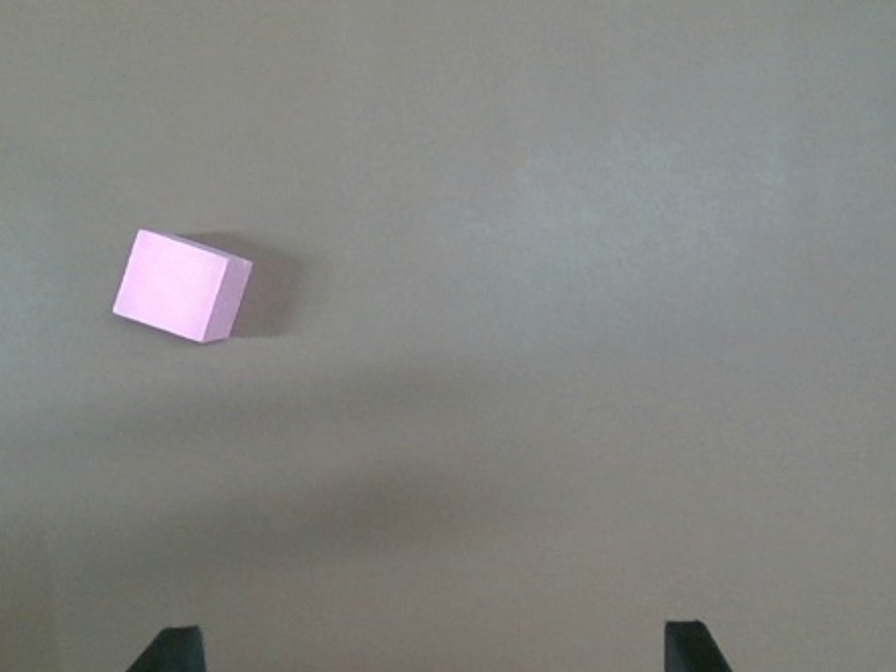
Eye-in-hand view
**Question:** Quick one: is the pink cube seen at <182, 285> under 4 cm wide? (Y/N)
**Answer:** N.

